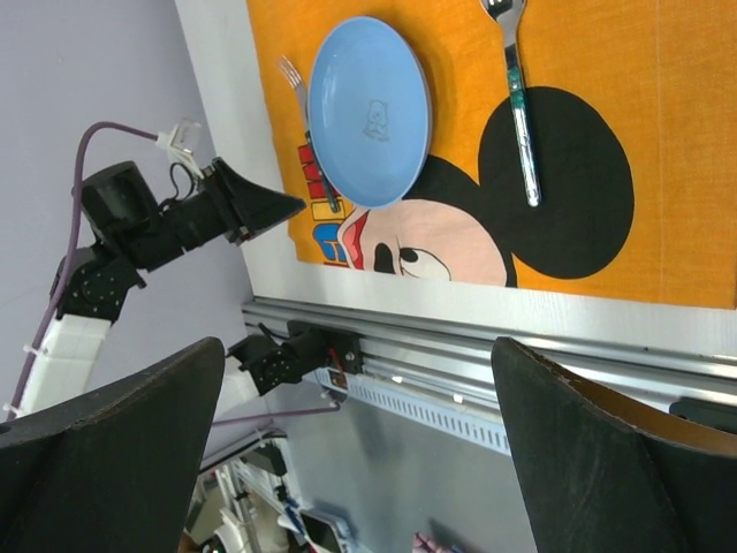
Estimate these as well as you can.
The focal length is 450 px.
- How far should I advance the hand so its fingertips are level with the placemat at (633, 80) in mm? Leave out the unit.
= 228
- what's the side-to-side gap from the fingers to the plate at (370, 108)
Report lengths in mm. Leave out the unit. Use signs: + is right.
= +7
- Work out how far left or right the placemat is from the claw. Report lengths in mm. Leave out the unit. Positive means right.
= +191
- How far does the hand have to reach forward to get level with the plate in mm? Leave out the unit.
= 397
